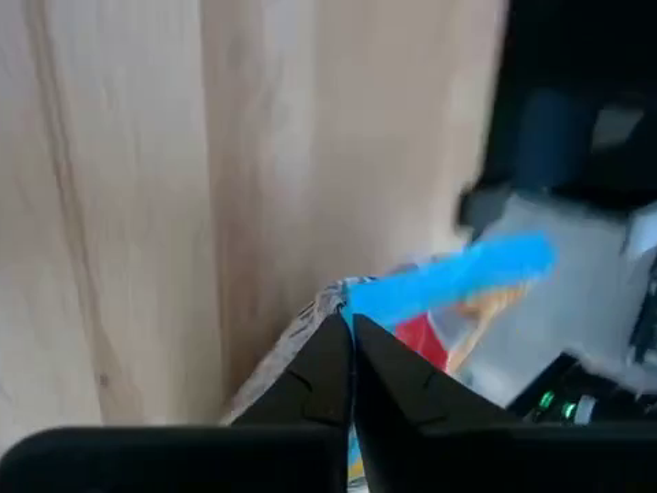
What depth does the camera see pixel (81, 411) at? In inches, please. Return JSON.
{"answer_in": 5.4}
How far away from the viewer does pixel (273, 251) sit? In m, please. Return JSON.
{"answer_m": 0.175}
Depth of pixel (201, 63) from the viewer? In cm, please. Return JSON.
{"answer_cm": 13.1}
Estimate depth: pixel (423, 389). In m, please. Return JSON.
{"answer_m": 0.068}
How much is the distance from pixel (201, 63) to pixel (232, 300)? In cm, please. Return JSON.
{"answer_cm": 8.4}
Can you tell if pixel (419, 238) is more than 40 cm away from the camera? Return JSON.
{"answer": false}
